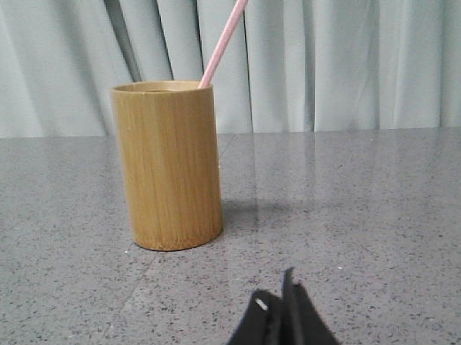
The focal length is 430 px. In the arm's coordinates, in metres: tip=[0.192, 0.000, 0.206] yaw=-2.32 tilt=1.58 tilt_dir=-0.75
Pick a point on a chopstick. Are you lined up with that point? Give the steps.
Chopstick: pixel (222, 41)
Going straight down, the gripper lands: below the image
Error right in the image ≈ -0.037 m
Error up in the image ≈ 0.263 m
Image right, in the arm's axes = (cos(yaw), sin(yaw)) = (cos(-2.32), sin(-2.32)) = (-0.681, -0.732)
Image up, in the arm's axes = (-sin(yaw), cos(yaw)) = (0.732, -0.681)
Move = error right * image right + error up * image up = -0.037 * (-0.681, -0.732) + 0.263 * (0.732, -0.681) = (0.218, -0.152) m
Target = tip + move = (0.192, 0.000) + (0.218, -0.152) = (0.410, -0.152) m
Distance to move = sqrt(0.218^2 + (-0.152)^2) = 0.266 m
Lined up (within 0.02 m)? 0.266 >= 0.02, so no
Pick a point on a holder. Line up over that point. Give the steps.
Holder: pixel (169, 164)
Going straight down, the gripper lands: below the image
Error right in the image ≈ -0.085 m
Error up in the image ≈ 0.230 m
Image right, in the arm's axes = (cos(yaw), sin(yaw)) = (cos(-2.32), sin(-2.32)) = (-0.681, -0.732)
Image up, in the arm's axes = (-sin(yaw), cos(yaw)) = (0.732, -0.681)
Move = error right * image right + error up * image up = -0.085 * (-0.681, -0.732) + 0.230 * (0.732, -0.681) = (0.226, -0.094) m
Target = tip + move = (0.192, 0.000) + (0.226, -0.094) = (0.418, -0.094) m
Distance to move = sqrt(0.226^2 + (-0.094)^2) = 0.245 m
Lined up to begin with (within 0.02 m)? 0.245 >= 0.02, so no
